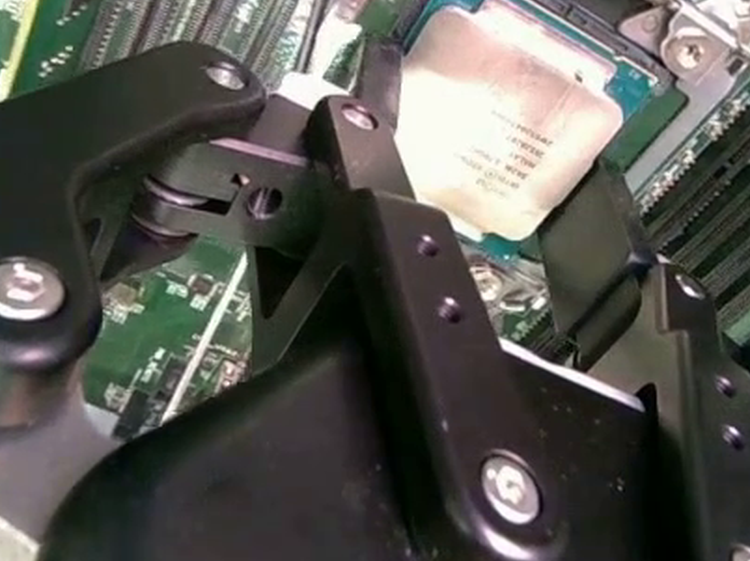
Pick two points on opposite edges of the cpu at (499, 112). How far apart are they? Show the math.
Actual size ≈ 4.4 cm
Edge pixels: (404, 55), (588, 166)
Size in pixels = √((588 - 404)² + (166 - 55)²) = 215 px
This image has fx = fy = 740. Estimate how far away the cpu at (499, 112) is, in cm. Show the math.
Depth = focal length · actual size / size in pixels = 740 · 4.4 / 215 = 15.1 cm
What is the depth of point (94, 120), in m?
0.09
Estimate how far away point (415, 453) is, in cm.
6.6
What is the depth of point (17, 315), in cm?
6.2
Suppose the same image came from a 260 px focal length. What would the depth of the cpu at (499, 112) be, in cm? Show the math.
Depth = focal length · actual size / size in pixels = 260 · 4.4 / 215 = 5.3 cm
